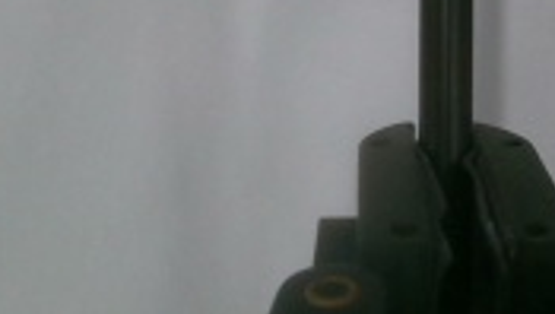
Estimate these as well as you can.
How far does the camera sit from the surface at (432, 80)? The surface at (432, 80) is at a depth of 111 millimetres.
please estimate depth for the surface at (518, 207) The distance between the lens and the surface at (518, 207) is 83 millimetres.
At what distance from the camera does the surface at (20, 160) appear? In this image, the depth of the surface at (20, 160) is roughly 168 millimetres.
